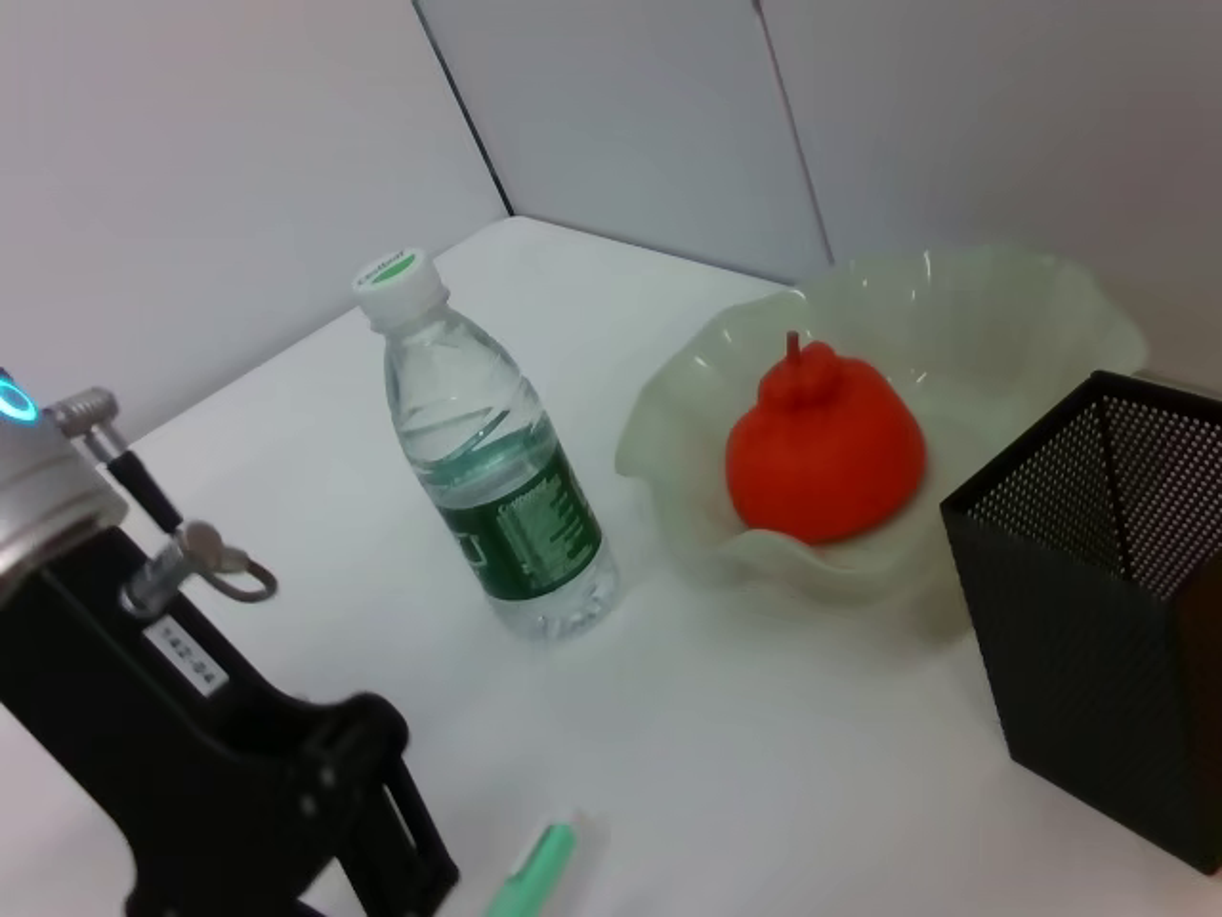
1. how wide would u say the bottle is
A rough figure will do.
about 0.06 metres
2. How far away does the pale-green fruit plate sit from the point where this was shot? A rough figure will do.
about 0.48 metres
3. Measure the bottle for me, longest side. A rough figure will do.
about 0.18 metres
